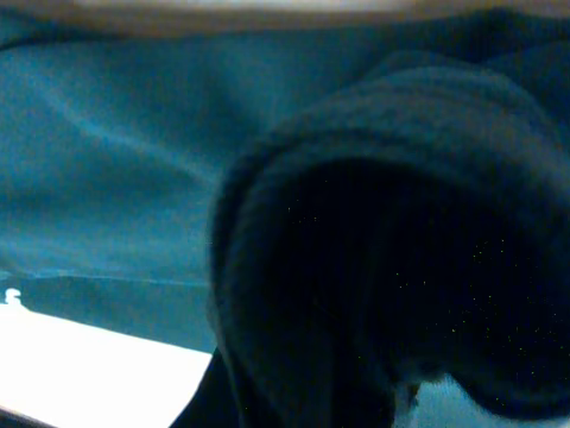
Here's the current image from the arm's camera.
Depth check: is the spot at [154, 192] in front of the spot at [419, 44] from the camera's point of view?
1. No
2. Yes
1.

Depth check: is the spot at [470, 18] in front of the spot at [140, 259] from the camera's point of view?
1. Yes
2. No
1.

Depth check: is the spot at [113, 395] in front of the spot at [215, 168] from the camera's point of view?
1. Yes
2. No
2.

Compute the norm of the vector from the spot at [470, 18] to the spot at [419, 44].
1.5 centimetres

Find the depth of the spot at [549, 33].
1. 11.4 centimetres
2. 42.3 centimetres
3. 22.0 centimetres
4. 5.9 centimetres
1.

